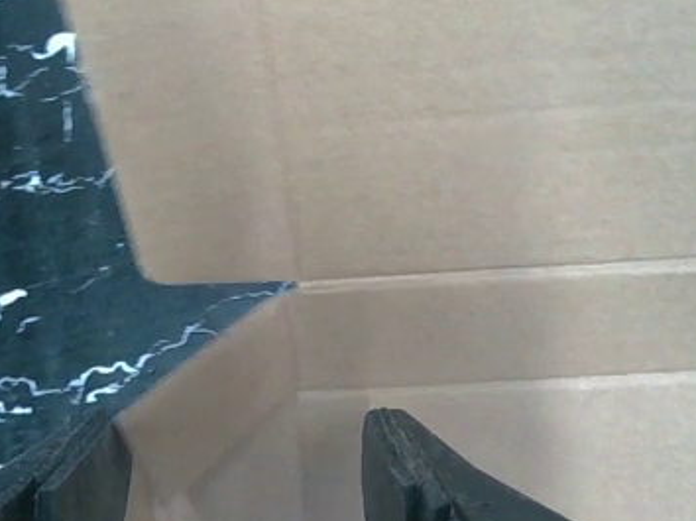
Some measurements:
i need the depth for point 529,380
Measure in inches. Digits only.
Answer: 5.9
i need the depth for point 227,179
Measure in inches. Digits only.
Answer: 5.1
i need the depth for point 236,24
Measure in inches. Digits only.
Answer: 4.7
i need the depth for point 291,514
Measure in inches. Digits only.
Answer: 6.4
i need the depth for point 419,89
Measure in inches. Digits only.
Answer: 5.0
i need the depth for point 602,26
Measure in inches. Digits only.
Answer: 4.8
